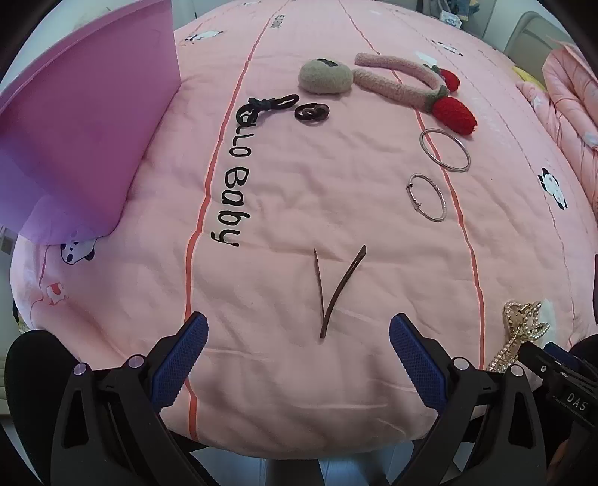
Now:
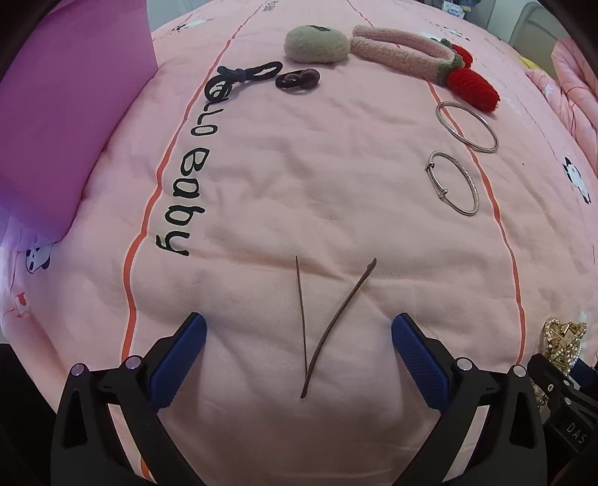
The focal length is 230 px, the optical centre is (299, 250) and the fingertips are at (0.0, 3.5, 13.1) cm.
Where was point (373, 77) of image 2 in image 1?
[371, 108]
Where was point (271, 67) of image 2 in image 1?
[290, 99]
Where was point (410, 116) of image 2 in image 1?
[398, 145]
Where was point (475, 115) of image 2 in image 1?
[453, 139]
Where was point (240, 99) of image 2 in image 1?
[266, 126]
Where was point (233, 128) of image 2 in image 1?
[264, 152]
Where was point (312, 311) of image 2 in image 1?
[326, 282]
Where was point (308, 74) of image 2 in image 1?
[320, 109]
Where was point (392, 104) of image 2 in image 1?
[384, 134]
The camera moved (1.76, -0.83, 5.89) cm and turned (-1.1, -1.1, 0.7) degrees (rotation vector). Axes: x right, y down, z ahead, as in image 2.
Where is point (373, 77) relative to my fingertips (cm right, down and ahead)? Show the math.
Same point in image 1: (371, 108)
Lens distortion: too large to triangulate
Estimated depth ≈ 17.3 cm
Right of the camera ≈ 7.4 cm
Down from the camera ≈ -17.3 cm
From the fingertips = (right, down, depth) − fingertips = (7.4, -17.3, 17.3) − (0.0, 3.5, 13.1) = (7.4, -20.8, 4.2) cm
Is that point where the fingertips would close? no
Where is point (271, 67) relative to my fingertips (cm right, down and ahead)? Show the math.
Same point in image 1: (290, 99)
Lens distortion: too large to triangulate
Estimated depth ≈ 16.3 cm
Right of the camera ≈ -2.6 cm
Down from the camera ≈ -17.1 cm
From the fingertips = (right, down, depth) − fingertips = (-2.6, -17.1, 16.3) − (0.0, 3.5, 13.1) = (-2.6, -20.6, 3.2) cm
Is that point where the fingertips would close? no
